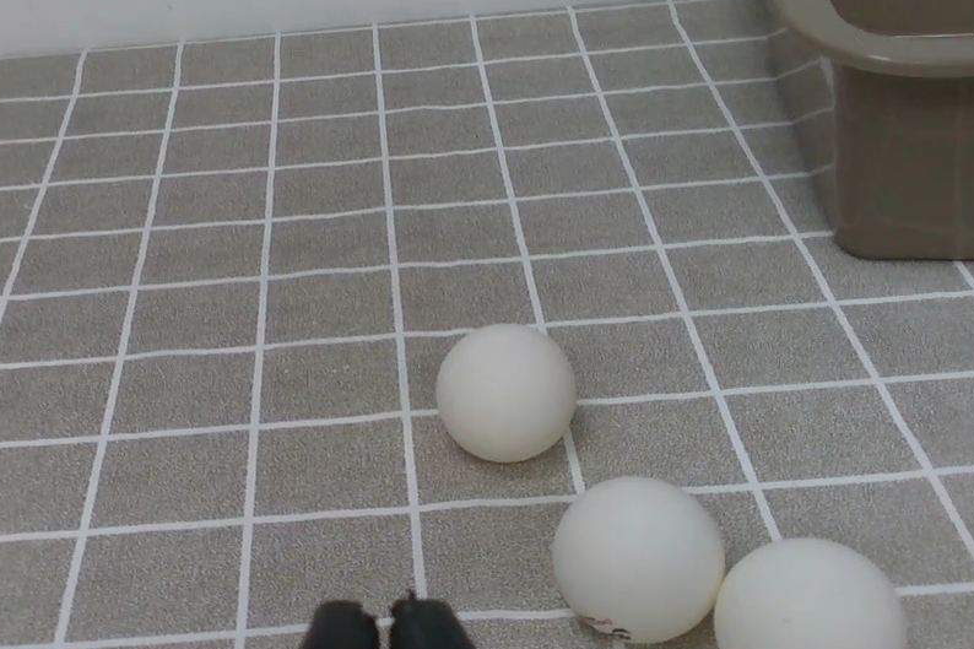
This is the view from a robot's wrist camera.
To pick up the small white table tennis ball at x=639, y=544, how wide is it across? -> 0.039 m
